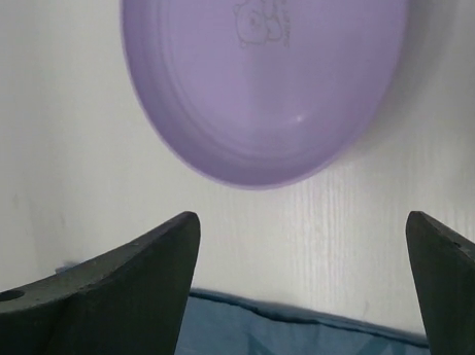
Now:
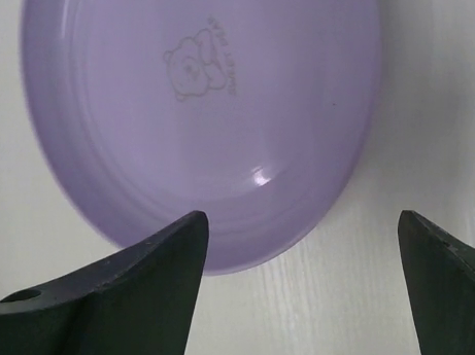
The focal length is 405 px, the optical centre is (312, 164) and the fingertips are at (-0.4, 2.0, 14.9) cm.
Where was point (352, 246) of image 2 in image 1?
[371, 181]
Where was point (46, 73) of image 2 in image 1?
[138, 16]
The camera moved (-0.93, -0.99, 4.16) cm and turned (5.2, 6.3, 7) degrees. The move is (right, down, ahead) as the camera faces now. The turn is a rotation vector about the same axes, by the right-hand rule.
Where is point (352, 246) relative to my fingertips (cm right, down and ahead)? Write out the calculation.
Match in image 1: (371, 181)
Lens distortion: small
Without the rotation = (371, 181) rotated by (-5.2, -6.3, -7) degrees = (330, 213)
Disparity in y = 213 - 246 = -33 px
Pixels from centre = 213 - 164 = 49 px
Depth = (focal length * move down - pixels from centre * move ahead) / disparity = (405 * (-0.99) - 49 * 4.16) / (-33) = (-400.95 - 203.84) / (-33) = -604.79 / (-33) = 18.3 cm
Right of the camera = (x - centre x) * depth / focal length = (352 - 312) * 18.3 / 405 = 1.8 cm
Down from the camera = (y - centre y) * depth / focal length = (246 - 164) * 18.3 / 405 = 3.7 cm
From the fingertips = (right, down, depth) - fingertips = (1.8, 3.7, 18.3) - (-0.4, 2.0, 14.9) = (2.2, 1.7, 3.4) cm
Between the fingers? no
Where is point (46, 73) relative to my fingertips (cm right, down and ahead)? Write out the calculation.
Match in image 1: (138, 16)
Lens distortion: small
Without the rotation = (138, 16) rotated by (-5.2, -6.3, -7) degrees = (73, 75)
Disparity in x = 73 - 46 = 27 px
Pixels from centre = 73 - 312 = -239 px
Depth = (focal length * move right - pixels from centre * move ahead) / disparity = (405 * (-0.93) - (-239) * 4.16) / 27 = (-376.65 - (-994.24)) / 27 = 617.59 / 27 = 22.9 cm
Right of the camera ~ -15.2 cm
Down from the camera ~ -5.2 cm
From the fingertips = (right, down, depth) - fingertips = (-15.2, -5.2, 22.9) - (-0.4, 2.0, 14.9) = (-14.8, -7.2, 8.0) cm
Between the fingers? no
